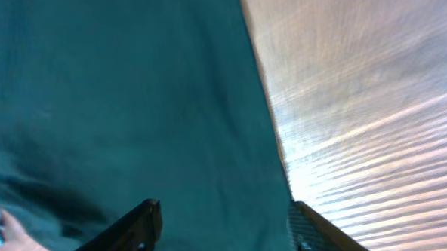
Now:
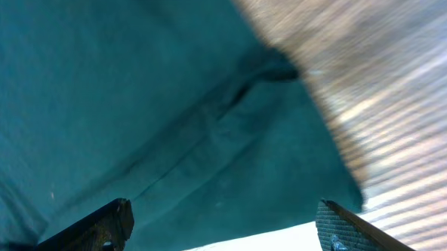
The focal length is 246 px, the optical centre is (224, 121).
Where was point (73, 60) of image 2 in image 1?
[156, 34]
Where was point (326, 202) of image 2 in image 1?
on the gripper
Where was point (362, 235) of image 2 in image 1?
on the gripper
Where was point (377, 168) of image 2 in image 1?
[412, 161]
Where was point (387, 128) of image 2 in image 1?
[428, 130]
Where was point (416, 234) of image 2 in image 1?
[432, 220]
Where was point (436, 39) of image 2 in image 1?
out of view
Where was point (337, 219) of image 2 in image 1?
on the gripper
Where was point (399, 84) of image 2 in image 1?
out of view
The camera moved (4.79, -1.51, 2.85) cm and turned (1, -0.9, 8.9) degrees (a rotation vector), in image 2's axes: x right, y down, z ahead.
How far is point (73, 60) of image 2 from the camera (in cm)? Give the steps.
In image 1: (156, 34)
Lens distortion: small
Corrected for the turn = (156, 34) rotated by (-1, 0.9, -8.9) degrees = (148, 50)
Disparity in x = 148 − 73 = 75 px
Pixels from centre = 148 − 224 = -76 px
Depth = (focal length × move right − pixels from centre × move ahead) / disparity = (246 × 4.79 − (-76) × 2.85) / 75 = (1178.34 − (-216.6)) / 75 = 1394.94 / 75 = 18.6 cm
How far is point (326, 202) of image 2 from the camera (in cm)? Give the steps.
In image 1: it moves with the camera, so can't triangulate
Estimated depth ≈ 8.8 cm
